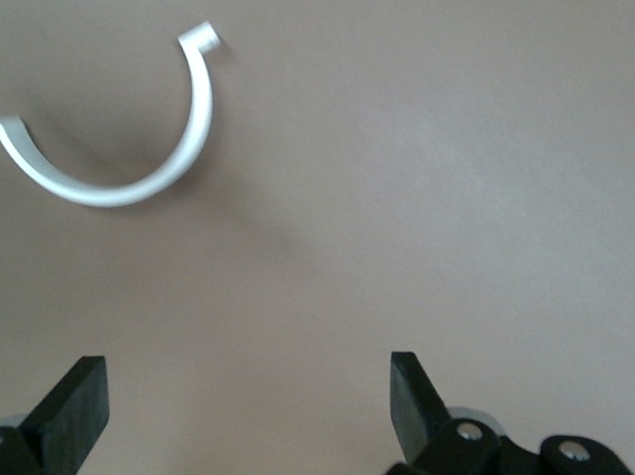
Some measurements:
Which way should the end effector shift to line up with the clip near (115, 197), left or right?
Left for the clip near (115, 197).

From this vantage point, how far off is the clip near (115, 197)?
It's roughly 36.0 cm from the lens.

